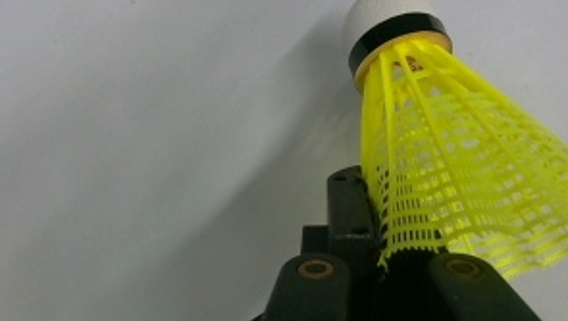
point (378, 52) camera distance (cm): 9.4
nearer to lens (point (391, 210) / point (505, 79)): point (391, 210)
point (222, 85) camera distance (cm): 13.8
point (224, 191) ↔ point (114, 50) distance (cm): 5.6
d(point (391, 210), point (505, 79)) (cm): 8.4
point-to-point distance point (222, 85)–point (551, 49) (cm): 11.3
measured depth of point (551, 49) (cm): 13.8
